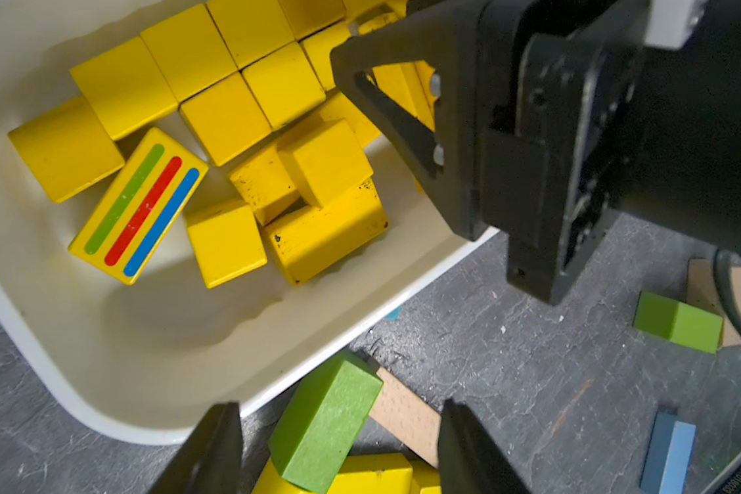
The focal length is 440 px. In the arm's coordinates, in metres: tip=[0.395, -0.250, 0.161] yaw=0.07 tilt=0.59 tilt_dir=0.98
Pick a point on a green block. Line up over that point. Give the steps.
Green block: pixel (328, 411)
Spot straight below the gripper: (230, 285)
Offset right in the picture ≈ 0.044 m
Offset up in the picture ≈ -0.058 m
Picture right, in the arm's axes = (cos(yaw), sin(yaw)) = (cos(0.07), sin(0.07)) = (0.998, 0.070)
Picture up, in the arm's axes = (-sin(yaw), cos(yaw)) = (-0.070, 0.998)
Move = offset right × picture right + offset up × picture up = 0.044 × (0.998, 0.070) + (-0.058) × (-0.070, 0.998) = (0.048, -0.055) m
Goal = tip + move = (0.395, -0.250) + (0.048, -0.055) = (0.443, -0.305) m
Distance to move = √(0.048² + (-0.055)²) = 0.073 m
Lined up already (within 0.02 m)? 0.073 ≥ 0.02, so no
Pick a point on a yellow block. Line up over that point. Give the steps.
Yellow block: pixel (65, 146)
Spot straight below the gripper: (230, 285)
Offset right in the picture ≈ -0.068 m
Offset up in the picture ≈ 0.063 m
Picture right, in the arm's axes = (cos(yaw), sin(yaw)) = (cos(0.07), sin(0.07)) = (0.998, 0.070)
Picture up, in the arm's axes = (-sin(yaw), cos(yaw)) = (-0.070, 0.998)
Move = offset right × picture right + offset up × picture up = -0.068 × (0.998, 0.070) + 0.063 × (-0.070, 0.998) = (-0.072, 0.058) m
Goal = tip + move = (0.395, -0.250) + (-0.072, 0.058) = (0.323, -0.192) m
Distance to move = √((-0.072)² + 0.058²) = 0.092 m
Lined up already (within 0.02 m)? 0.092 ≥ 0.02, so no
